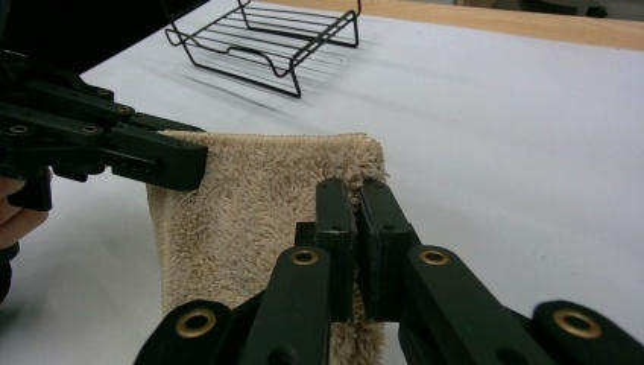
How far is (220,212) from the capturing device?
0.498 feet

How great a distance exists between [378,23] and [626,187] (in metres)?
0.32

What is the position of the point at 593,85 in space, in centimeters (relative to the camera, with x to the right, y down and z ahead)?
(22.3, -7.9, 26.9)

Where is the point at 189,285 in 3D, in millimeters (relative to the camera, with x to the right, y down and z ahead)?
(-66, 51, 163)

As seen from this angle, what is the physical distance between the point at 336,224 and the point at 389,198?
2.1 centimetres

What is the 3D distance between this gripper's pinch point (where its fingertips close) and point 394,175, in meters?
0.15

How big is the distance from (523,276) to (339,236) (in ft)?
0.52

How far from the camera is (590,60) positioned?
29.0 centimetres

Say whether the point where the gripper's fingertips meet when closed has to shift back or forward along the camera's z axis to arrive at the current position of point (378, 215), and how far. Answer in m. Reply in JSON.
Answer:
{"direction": "back", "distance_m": 0.031}

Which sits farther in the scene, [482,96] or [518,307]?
[482,96]

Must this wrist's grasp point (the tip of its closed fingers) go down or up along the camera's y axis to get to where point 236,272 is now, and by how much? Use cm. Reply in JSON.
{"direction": "down", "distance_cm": 3.3}

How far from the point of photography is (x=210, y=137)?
0.509ft

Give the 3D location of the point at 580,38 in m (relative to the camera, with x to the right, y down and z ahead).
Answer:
(0.274, -0.151, 0.346)

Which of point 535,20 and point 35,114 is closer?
point 35,114

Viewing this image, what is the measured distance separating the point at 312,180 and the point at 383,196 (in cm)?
3.4

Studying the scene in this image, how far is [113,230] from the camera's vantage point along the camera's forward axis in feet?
0.89

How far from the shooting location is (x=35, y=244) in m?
0.28

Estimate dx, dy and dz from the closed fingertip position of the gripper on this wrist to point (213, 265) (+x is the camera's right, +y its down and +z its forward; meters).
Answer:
(-0.059, 0.032, 0.042)

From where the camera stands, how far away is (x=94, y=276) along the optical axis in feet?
0.80

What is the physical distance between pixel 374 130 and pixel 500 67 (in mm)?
139

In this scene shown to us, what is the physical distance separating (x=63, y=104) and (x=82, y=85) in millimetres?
18

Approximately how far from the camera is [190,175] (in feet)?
0.50

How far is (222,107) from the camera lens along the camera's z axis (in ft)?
1.20

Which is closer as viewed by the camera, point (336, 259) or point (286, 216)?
point (336, 259)

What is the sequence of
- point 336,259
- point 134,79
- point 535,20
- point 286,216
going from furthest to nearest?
point 134,79 → point 535,20 → point 286,216 → point 336,259

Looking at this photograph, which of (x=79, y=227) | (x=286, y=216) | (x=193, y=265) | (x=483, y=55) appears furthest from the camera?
(x=483, y=55)

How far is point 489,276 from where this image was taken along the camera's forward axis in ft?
0.61
